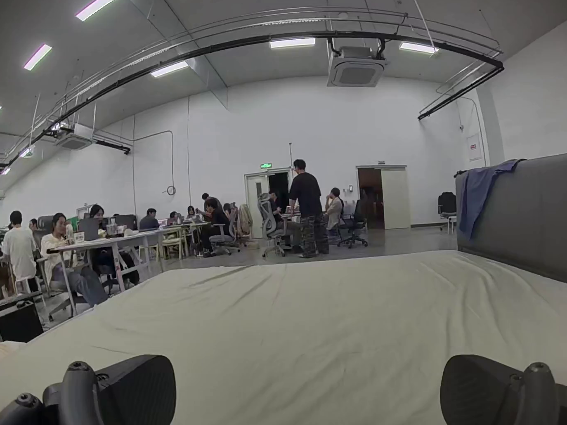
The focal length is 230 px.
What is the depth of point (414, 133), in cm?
688.2
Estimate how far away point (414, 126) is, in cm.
684.0
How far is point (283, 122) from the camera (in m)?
6.892
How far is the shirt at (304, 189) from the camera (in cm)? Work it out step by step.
Physical span ≈ 75.0 cm
Endpoints: (303, 172), (306, 215)
Span in the image = sqrt((306 - 303)^2 + (215 - 172)^2) = 43 px
Distance = focal length * physical span / span in the image = 230 * 75.0 / 43 = 401.2 cm
